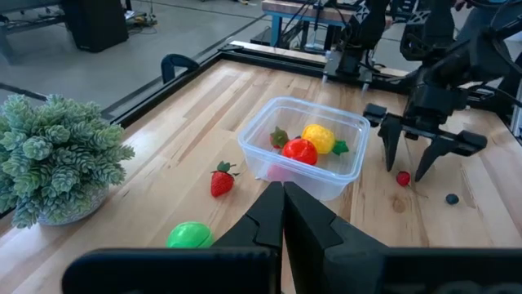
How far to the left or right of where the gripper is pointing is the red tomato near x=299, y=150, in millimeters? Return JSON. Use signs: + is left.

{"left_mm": -42}

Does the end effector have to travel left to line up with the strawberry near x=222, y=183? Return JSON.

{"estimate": true}

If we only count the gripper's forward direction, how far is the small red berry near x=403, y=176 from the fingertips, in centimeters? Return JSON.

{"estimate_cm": 27.2}

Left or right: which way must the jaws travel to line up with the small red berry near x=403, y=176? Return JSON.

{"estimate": "right"}

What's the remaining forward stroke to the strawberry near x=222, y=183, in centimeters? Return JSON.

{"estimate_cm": 23.0}

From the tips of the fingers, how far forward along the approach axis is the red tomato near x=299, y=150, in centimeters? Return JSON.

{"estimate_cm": 26.7}

